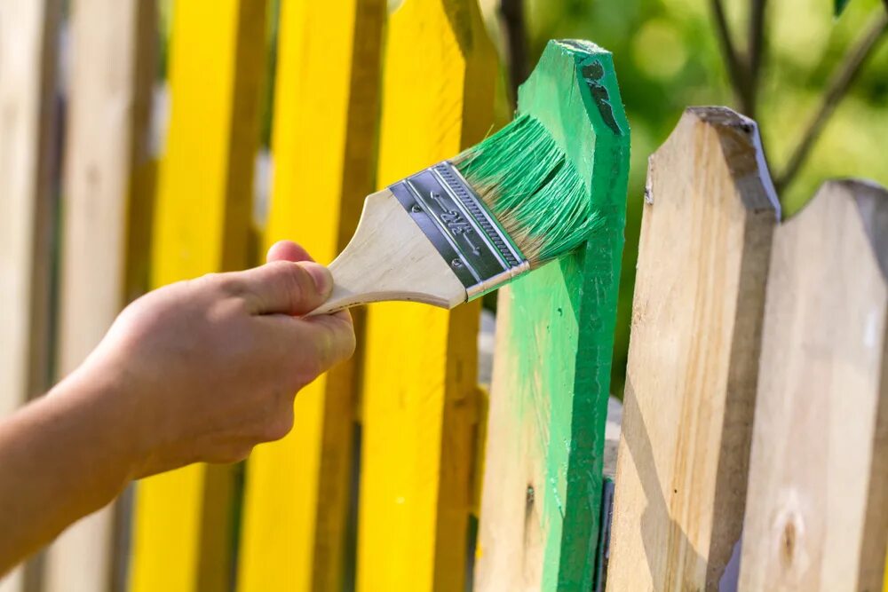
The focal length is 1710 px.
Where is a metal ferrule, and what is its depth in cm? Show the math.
Location: (460, 228)
Opposite edges: (416, 175), (506, 281)
Size in the image = √((506 - 416)² + (281 - 175)²) = 139 px
Physical size ≈ 6.6 cm
Distance from the camera = focal length · physical size / size in the image = 1710 · 6.6 / 139 = 81.2 cm
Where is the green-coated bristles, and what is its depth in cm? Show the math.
Location: (531, 189)
Opposite edges: (490, 136), (575, 246)
Size in the image = √((575 - 490)² + (246 - 136)²) = 139 px
Physical size ≈ 6.6 cm
Distance from the camera = focal length · physical size / size in the image = 1710 · 6.6 / 139 = 81.2 cm
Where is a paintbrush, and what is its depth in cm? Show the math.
Location: (467, 223)
Opposite edges: (310, 313), (576, 169)
Size in the image = √((576 - 310)² + (313 - 169)²) = 302 px
Physical size ≈ 14.3 cm
Distance from the camera = focal length · physical size / size in the image = 1710 · 14.3 / 302 = 81.0 cm
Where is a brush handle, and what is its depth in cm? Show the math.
Location: (391, 262)
Opposite edges: (339, 255), (463, 287)
Size in the image = √((463 - 339)² + (287 - 255)²) = 128 px
Physical size ≈ 6.1 cm
Distance from the camera = focal length · physical size / size in the image = 1710 · 6.1 / 128 = 81.5 cm
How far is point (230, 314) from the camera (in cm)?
80.8
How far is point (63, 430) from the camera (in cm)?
77.8
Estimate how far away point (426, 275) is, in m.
0.791
